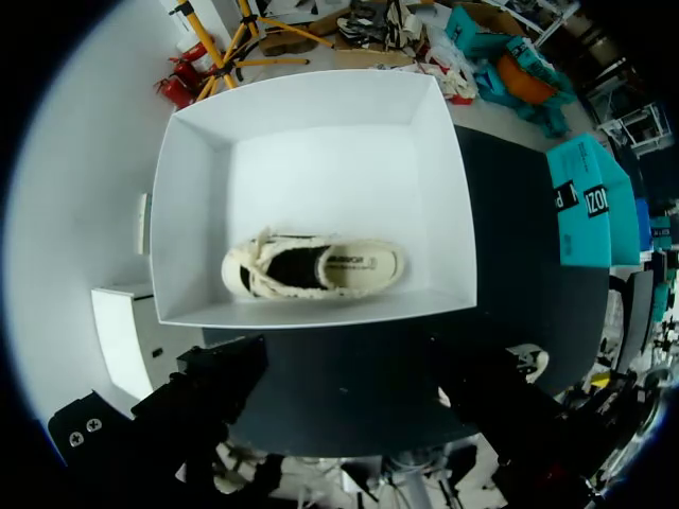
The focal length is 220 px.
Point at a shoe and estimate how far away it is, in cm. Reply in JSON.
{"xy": [272, 265], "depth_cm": 28.0}
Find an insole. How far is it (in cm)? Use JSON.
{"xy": [357, 265], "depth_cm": 31.5}
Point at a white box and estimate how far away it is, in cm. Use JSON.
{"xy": [343, 153], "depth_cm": 34.0}
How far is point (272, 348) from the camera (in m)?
0.343
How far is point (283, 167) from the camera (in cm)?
33.9
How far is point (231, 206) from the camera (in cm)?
33.9
